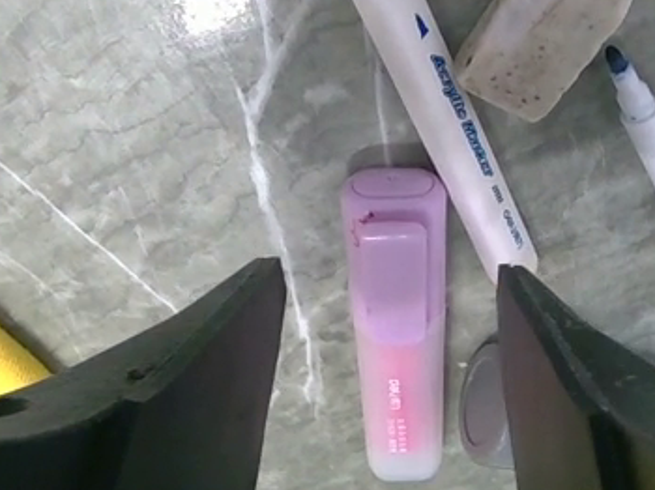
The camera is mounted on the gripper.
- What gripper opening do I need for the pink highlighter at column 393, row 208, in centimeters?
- 2.2 centimeters
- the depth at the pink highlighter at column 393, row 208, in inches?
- 6.4 inches
